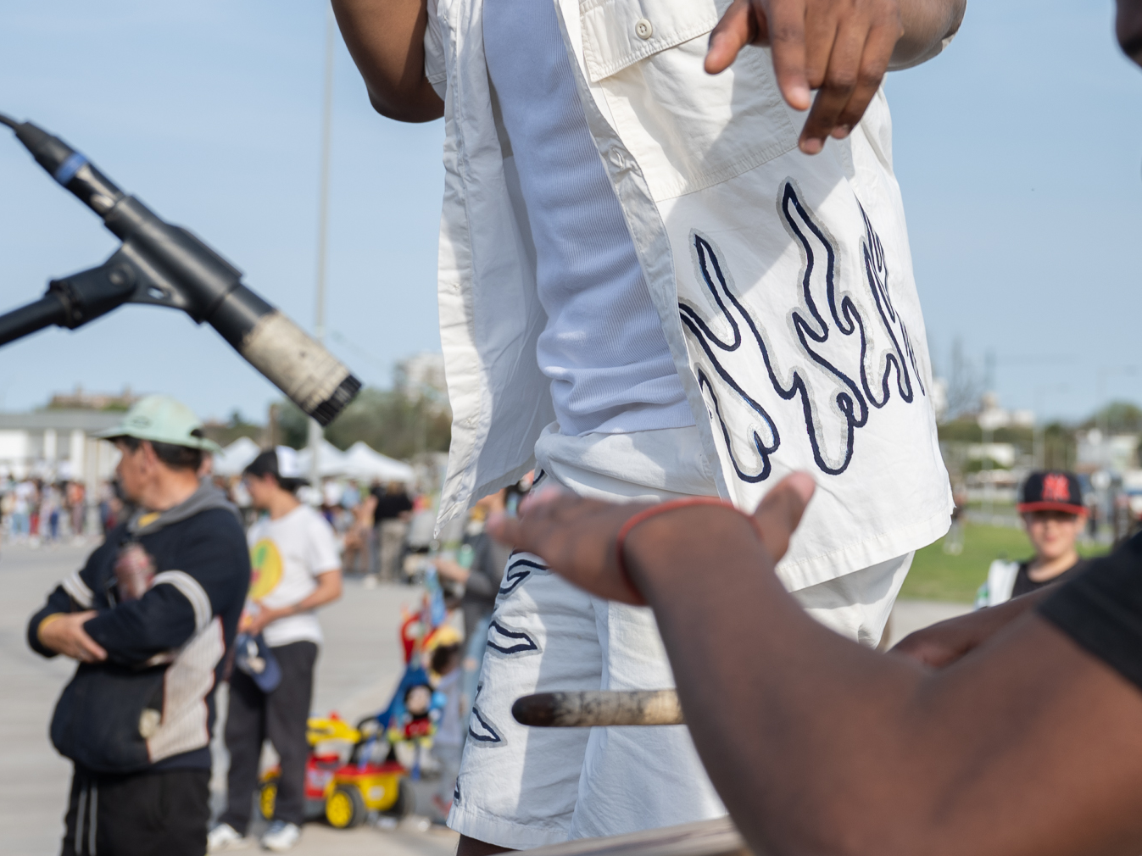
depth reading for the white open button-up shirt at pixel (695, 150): 7.1 ft
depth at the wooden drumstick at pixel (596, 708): 5.5 ft
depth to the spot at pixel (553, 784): 7.2 ft
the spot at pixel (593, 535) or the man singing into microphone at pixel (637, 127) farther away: The man singing into microphone at pixel (637, 127)
